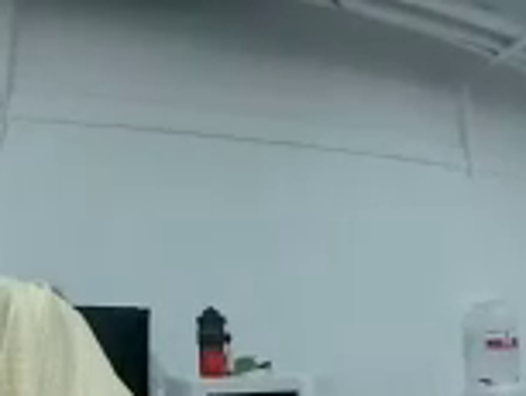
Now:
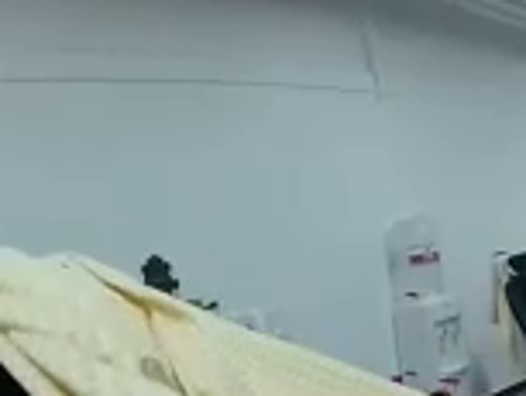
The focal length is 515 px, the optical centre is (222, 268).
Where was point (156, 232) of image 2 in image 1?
[225, 288]
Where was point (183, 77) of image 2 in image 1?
[271, 138]
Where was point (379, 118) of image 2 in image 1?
[468, 196]
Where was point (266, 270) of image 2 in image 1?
[333, 338]
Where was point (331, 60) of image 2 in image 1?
[423, 133]
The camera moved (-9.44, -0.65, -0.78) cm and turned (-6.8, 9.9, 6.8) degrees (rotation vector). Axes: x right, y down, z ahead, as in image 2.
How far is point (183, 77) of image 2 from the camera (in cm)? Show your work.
In image 1: (271, 138)
Lens distortion: too large to triangulate
Depth ≈ 253.5 cm
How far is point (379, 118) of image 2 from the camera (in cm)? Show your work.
In image 1: (468, 196)
Lens distortion: too large to triangulate
Depth ≈ 308.3 cm
